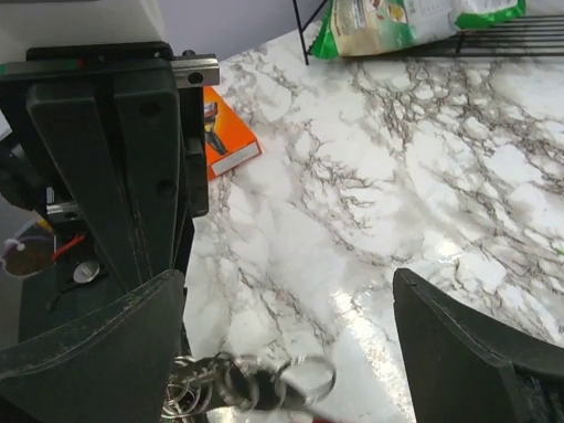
**For this photo, is the spot at pixel (x=422, y=378) or the spot at pixel (x=538, y=28) closer to the camera?**
spot at pixel (x=422, y=378)

**I want the one farther from the camera, the spot at pixel (x=144, y=298) or the spot at pixel (x=109, y=33).**
spot at pixel (x=109, y=33)

**The spot at pixel (x=7, y=268) — depth? (in centimetres)**
51.8

**how far apart the spot at pixel (x=144, y=298) and the spot at pixel (x=422, y=378)
(in centimetres)**
7.6

**Using depth, how far is the spot at pixel (x=538, y=28) from the spot at pixel (x=89, y=114)? (in centimetres)**
61.7

**Where along the depth axis is the spot at pixel (x=89, y=114), counting from the camera? (in centimetres)**
15.2

